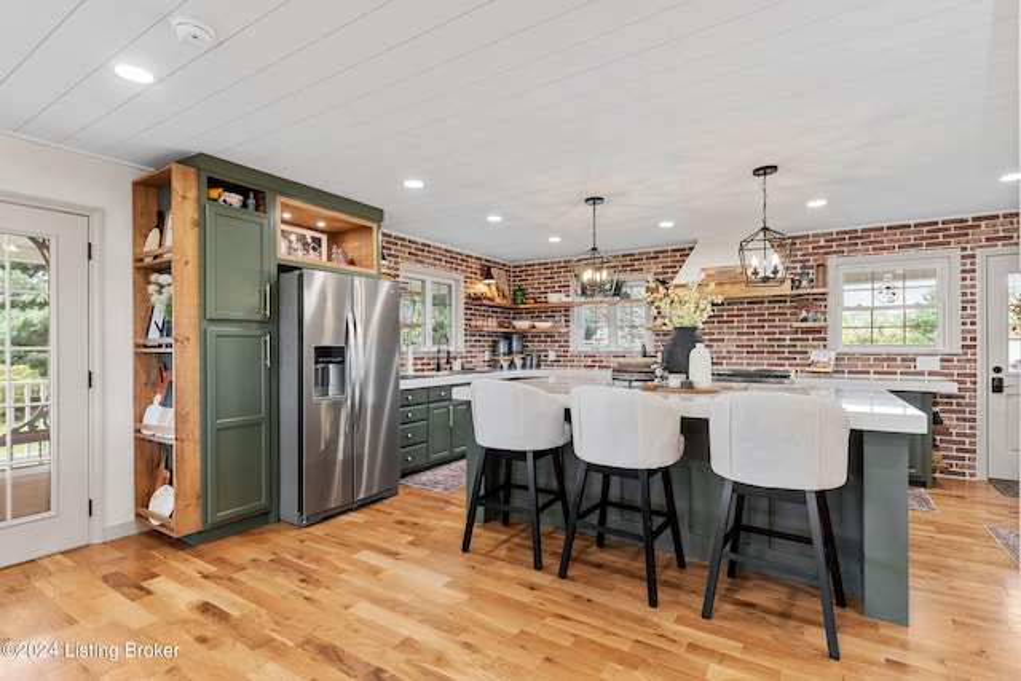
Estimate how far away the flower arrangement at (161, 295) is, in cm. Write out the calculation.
Edge pixels: (164, 272), (164, 318)
True size ≈ 29.7 cm
Apparent size = 318 - 272 = 46 px
Focal length ≈ 510 px
Distance = focal length × true size / apparent size = 510 × 29.7 / 46 = 329.3 cm
